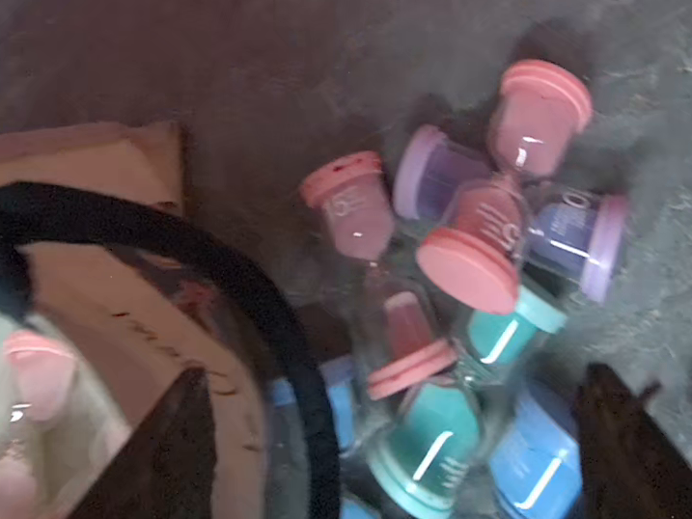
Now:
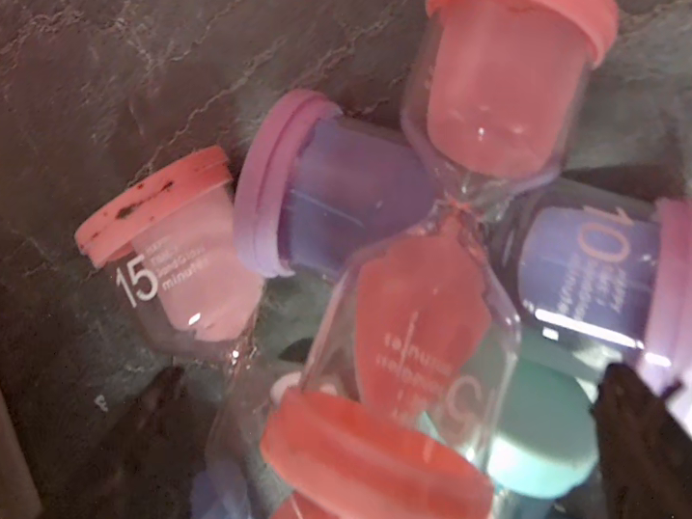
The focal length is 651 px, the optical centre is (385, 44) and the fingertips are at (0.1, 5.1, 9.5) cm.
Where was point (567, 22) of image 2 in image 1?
[568, 101]
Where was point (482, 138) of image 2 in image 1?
[522, 155]
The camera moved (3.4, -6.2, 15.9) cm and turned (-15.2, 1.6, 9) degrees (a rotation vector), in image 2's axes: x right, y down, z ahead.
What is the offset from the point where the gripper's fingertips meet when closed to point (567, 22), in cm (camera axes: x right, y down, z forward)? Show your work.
Same point in image 1: (568, 101)
Lens distortion: small
With the camera's turn undone = (568, 101) rotated by (15.2, -1.6, -9) degrees = (545, -101)
Shift in y = -101 - 22 = -123 px
Pixels from centre = -101 - 44 = -145 px
Depth = (focal length · move down - pixels from centre · move ahead) / shift = (651 · (-6.2) - (-145) · 15.9) / (-123) = (-4036.2 - (-2305.5)) / (-123) = -1730.7 / (-123) = 14.1 cm
Right of the camera = (x - centre x) · depth / focal length = (567 - 385) · 14.1 / 651 = 3.9 cm
Down from the camera = (y - centre y) · depth / focal length = (22 - 44) · 14.1 / 651 = -0.5 cm
Offset = (right, down, depth) - fingertips = (3.9, -0.5, 14.1) - (0.1, 5.1, 9.5) = (3.8, -5.6, 4.6) cm
Is that point where the fingertips would close? no
